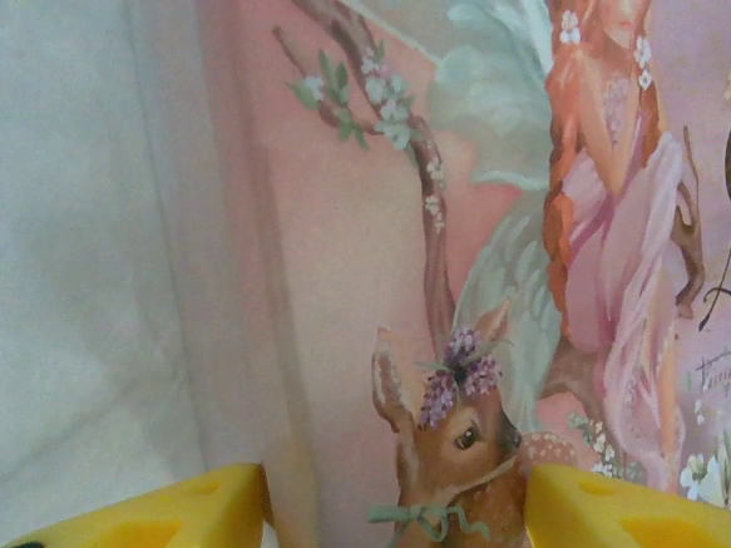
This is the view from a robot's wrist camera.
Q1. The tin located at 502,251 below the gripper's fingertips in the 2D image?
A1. No.

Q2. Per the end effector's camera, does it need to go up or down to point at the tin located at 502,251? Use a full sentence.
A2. In the gripper's camera frame, the direction toward the tin located at 502,251 is up.

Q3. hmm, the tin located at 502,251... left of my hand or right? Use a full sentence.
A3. The lateral correction needed for the tin located at 502,251 is to the right.

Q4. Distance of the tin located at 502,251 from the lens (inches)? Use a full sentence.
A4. The camera's distance to the tin located at 502,251 comes out to 3.4 inches.

